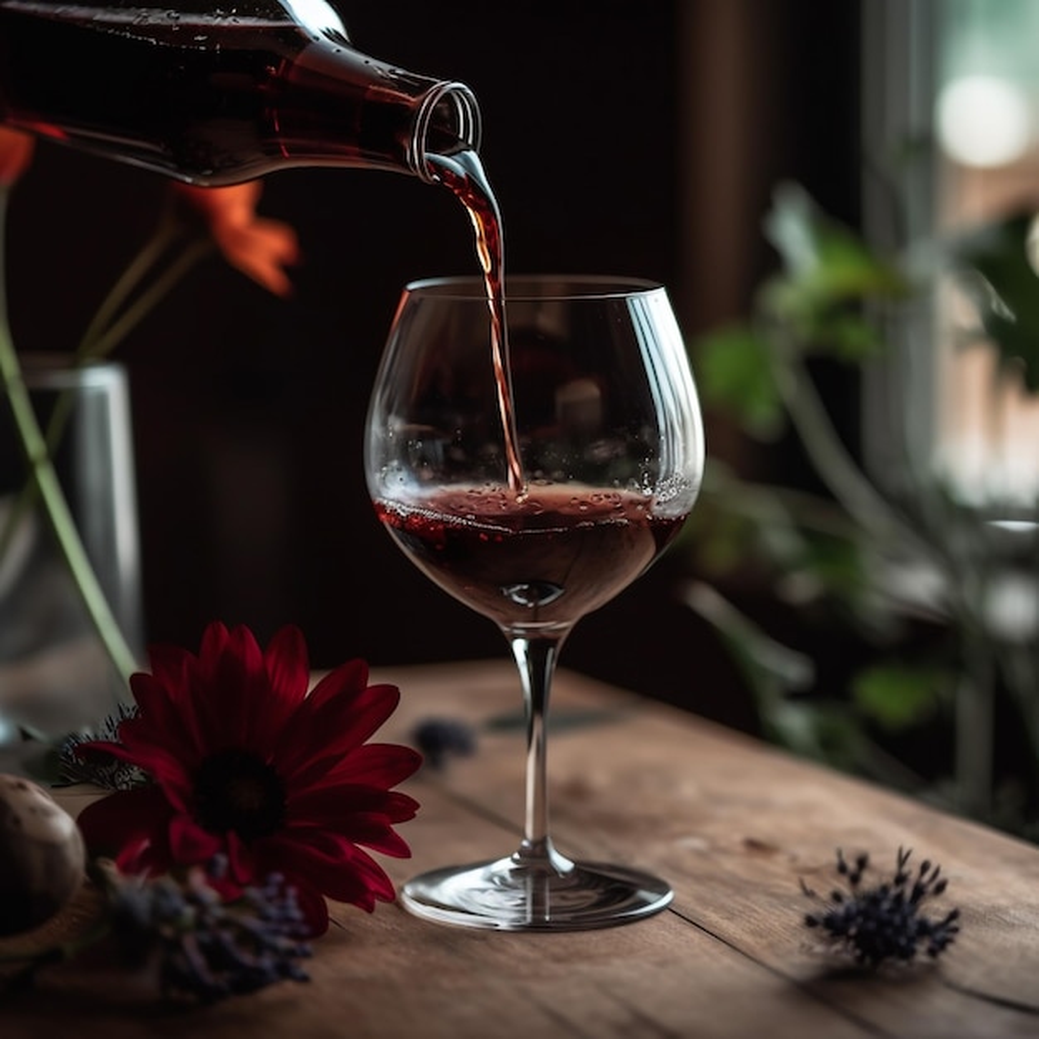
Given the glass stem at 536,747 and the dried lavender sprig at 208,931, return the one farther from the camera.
The glass stem is farther.
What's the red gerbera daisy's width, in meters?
0.098 m wide.
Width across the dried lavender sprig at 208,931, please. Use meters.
Looks like 0.037 m.
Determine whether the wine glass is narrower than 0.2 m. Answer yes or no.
Yes.
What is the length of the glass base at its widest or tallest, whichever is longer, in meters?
I'd put the glass base at 0.082 m.
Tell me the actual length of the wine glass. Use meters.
I'd put the wine glass at 0.195 m.
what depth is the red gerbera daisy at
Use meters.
Estimated at 0.786 m.
